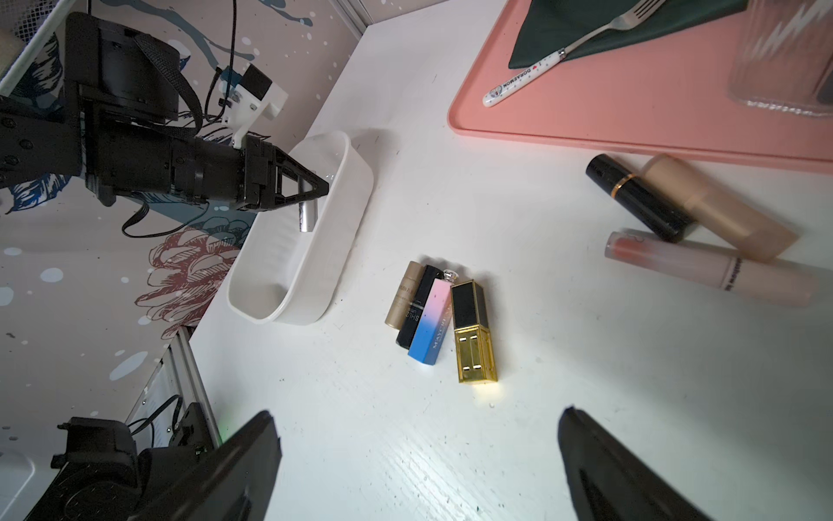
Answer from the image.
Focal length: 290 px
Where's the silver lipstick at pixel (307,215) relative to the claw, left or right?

left

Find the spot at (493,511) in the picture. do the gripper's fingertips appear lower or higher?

higher

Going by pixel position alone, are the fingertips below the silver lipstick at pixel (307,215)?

yes

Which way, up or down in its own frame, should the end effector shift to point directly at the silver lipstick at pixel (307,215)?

down

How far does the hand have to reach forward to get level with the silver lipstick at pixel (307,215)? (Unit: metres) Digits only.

0.30

